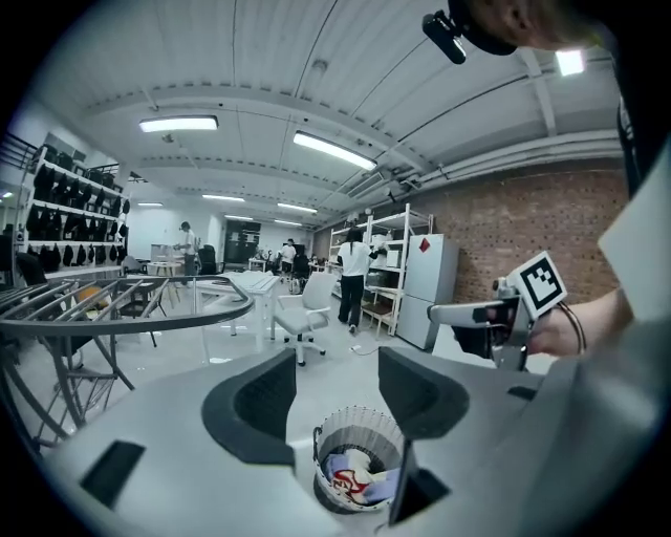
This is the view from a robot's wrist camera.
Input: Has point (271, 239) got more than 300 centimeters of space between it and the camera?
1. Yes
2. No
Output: 1. Yes
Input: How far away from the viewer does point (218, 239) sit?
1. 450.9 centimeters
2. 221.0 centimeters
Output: 1. 450.9 centimeters
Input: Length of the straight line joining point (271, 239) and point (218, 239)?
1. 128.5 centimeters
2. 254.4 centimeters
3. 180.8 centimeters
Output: 3. 180.8 centimeters
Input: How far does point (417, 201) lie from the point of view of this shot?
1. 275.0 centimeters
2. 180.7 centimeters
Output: 1. 275.0 centimeters
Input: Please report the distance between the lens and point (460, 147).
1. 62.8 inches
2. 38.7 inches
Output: 1. 62.8 inches
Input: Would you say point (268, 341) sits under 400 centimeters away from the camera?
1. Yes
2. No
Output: 1. Yes
